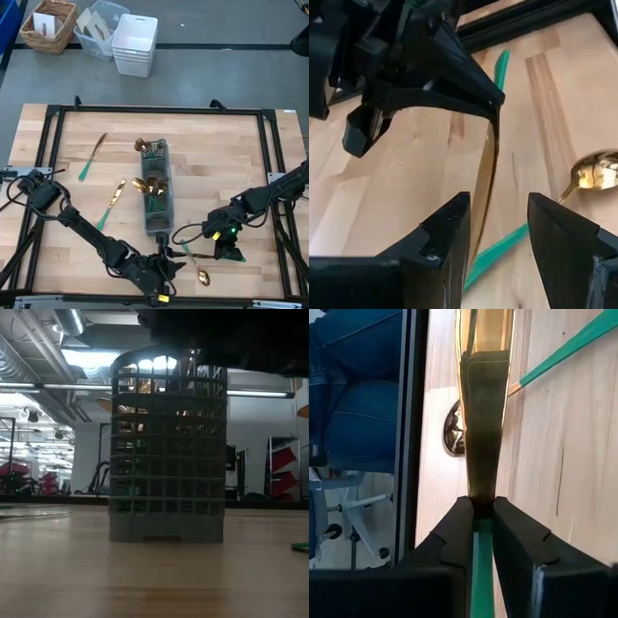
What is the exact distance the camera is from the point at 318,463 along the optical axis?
3.187 ft

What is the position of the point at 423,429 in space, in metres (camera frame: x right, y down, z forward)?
(-0.033, -0.028, 0.228)

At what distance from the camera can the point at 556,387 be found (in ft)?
0.50

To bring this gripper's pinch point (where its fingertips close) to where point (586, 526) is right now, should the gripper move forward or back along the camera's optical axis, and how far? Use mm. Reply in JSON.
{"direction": "forward", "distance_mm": 33}

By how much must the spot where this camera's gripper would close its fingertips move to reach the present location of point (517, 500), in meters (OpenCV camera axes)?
(0.025, 0.004, 0.060)

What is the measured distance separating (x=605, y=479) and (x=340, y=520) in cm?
196.7

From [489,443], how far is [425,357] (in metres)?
0.17

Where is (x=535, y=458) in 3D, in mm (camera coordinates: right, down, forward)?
(41, -3, 161)

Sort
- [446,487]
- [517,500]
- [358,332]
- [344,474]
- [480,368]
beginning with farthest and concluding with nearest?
[344,474] → [358,332] → [446,487] → [517,500] → [480,368]

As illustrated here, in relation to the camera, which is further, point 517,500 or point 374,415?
point 374,415

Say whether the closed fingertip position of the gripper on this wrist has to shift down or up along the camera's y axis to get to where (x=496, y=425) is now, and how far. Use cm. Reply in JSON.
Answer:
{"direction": "up", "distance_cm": 3.0}

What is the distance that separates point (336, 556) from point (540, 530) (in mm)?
2291

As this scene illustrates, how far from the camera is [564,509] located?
15.0cm

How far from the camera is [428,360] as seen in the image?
0.22 meters

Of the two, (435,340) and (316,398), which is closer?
(435,340)

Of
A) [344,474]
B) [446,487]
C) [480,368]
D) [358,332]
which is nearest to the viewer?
[480,368]

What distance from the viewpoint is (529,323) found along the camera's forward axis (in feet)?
0.53

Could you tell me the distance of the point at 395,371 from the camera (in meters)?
0.75

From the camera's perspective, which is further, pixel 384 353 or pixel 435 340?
pixel 384 353

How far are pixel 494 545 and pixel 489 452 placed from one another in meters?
0.03

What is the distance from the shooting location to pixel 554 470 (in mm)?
154

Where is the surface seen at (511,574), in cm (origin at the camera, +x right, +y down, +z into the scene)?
(1.4, 3.2, 8.2)

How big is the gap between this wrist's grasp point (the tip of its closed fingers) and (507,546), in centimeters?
2.9

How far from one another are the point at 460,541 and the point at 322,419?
2.476ft

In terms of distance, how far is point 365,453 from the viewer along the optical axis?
74.9 cm

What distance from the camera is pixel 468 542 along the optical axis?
0.07 meters

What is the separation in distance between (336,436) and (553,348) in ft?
2.28
